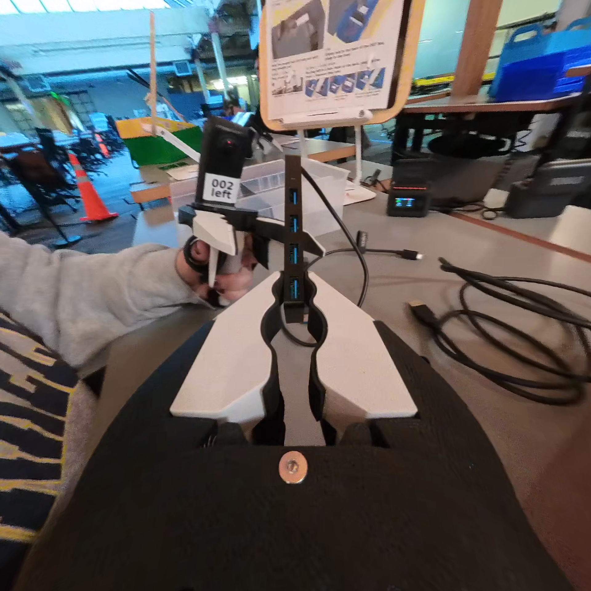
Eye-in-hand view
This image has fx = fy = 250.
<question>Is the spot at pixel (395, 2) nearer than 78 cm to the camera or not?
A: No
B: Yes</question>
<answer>B</answer>
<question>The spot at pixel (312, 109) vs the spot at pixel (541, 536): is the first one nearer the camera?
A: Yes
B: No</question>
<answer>B</answer>
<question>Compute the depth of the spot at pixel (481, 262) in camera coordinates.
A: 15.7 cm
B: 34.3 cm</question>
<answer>B</answer>
